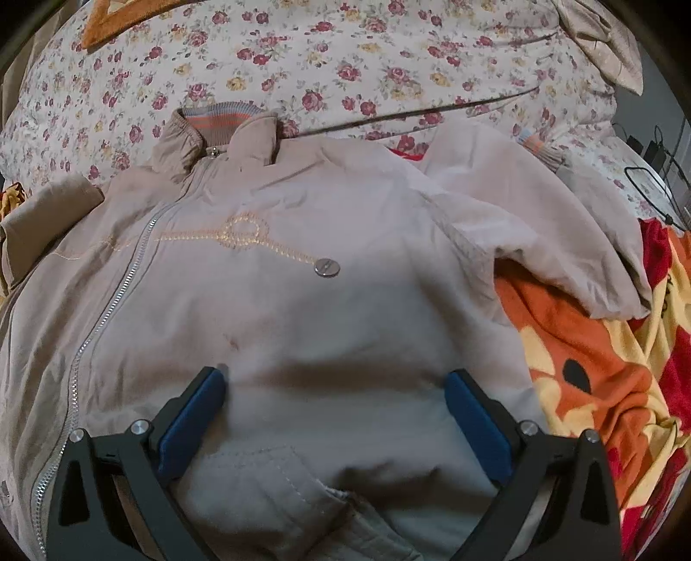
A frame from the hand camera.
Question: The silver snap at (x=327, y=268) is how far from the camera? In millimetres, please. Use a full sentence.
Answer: Seen from the camera, the silver snap at (x=327, y=268) lies at a depth of 151 mm.

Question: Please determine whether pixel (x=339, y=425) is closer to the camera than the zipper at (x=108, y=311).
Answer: yes

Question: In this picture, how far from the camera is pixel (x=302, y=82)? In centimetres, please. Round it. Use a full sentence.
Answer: The camera is separated from pixel (x=302, y=82) by 24 cm.

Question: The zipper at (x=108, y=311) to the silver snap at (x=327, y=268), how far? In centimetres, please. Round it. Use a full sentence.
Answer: The straight-line distance between the zipper at (x=108, y=311) and the silver snap at (x=327, y=268) is 14 cm.

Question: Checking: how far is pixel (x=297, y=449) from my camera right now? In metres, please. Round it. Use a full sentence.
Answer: Along the camera's viewing axis, pixel (x=297, y=449) is 0.07 m out.

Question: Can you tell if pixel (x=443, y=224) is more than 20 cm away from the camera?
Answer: no

